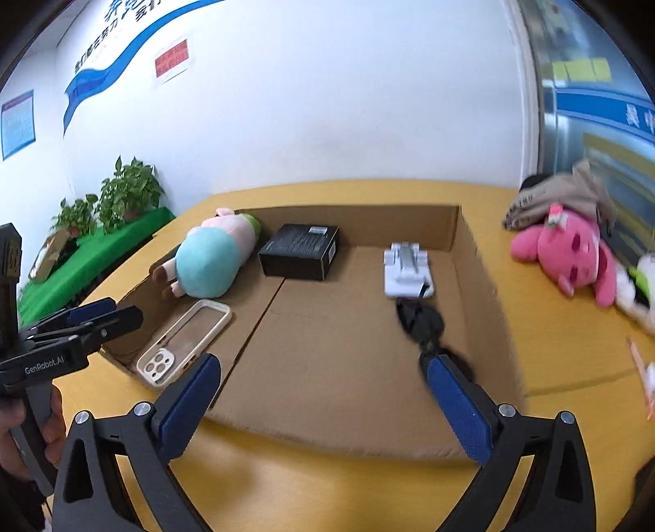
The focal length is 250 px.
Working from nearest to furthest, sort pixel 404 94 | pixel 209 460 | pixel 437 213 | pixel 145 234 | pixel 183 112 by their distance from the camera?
pixel 209 460
pixel 437 213
pixel 404 94
pixel 183 112
pixel 145 234

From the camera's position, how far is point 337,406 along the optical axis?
8.71 inches

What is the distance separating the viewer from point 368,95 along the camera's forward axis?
2.107ft

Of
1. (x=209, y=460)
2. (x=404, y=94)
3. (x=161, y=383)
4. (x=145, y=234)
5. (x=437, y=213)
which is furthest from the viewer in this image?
(x=145, y=234)

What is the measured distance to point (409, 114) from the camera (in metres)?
0.641

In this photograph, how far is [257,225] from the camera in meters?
0.456

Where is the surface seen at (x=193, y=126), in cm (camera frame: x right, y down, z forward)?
(-59.9, -69.7, 85.9)

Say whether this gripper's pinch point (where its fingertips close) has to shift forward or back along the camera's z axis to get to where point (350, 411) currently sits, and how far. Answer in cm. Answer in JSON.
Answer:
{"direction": "forward", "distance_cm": 8.6}

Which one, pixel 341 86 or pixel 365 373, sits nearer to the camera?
pixel 365 373

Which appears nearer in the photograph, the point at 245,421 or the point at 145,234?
the point at 245,421

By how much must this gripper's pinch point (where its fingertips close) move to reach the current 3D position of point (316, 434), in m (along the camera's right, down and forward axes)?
(-0.011, 0.100, 0.070)

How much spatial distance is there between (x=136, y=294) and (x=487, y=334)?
449 mm

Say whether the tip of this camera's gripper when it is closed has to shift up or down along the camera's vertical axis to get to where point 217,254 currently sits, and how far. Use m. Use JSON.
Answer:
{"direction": "up", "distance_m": 0.077}

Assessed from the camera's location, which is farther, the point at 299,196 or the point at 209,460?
the point at 299,196

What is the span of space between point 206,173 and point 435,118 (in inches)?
38.50

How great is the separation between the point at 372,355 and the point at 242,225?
302 mm

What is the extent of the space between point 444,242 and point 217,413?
414 millimetres

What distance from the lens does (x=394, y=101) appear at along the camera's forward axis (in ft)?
2.058

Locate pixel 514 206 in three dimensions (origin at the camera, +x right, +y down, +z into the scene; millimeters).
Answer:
(405, -164, 417)

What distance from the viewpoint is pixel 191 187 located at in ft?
3.498

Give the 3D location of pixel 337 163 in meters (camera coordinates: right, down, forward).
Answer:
(0.037, -0.428, 0.840)

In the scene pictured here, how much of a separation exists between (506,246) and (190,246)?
1.830ft

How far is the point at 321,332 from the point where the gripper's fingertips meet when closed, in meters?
0.174

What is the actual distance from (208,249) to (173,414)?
314 millimetres

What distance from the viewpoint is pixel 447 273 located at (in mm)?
357

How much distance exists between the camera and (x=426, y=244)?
1.341 feet

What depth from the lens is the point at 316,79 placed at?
25.62 inches
